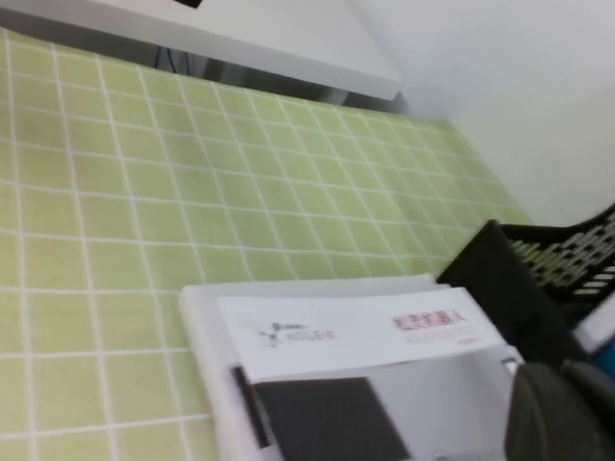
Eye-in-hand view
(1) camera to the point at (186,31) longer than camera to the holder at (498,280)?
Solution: yes
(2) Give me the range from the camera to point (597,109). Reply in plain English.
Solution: Depth: 27.2in.
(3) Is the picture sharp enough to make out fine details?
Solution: Not really, the image is soft and slightly blurry, so the small print is hard to read.
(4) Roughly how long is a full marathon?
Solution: About 42.2 kilometres
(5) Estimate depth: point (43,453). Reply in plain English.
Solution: 12.3in from the camera.
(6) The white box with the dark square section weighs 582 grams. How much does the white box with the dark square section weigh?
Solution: It weighs 582 grams.
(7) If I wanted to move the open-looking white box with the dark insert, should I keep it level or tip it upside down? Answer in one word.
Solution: Level
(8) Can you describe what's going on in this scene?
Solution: A white box-like item with a printed white panel and a dark square section rests on a green surface marked with a pale grid. A black container with mesh-like sides stands to the right, and a white ledge and a pale wall are in the background. Dark, out-of-focus shapes poke in at the lower right corner.
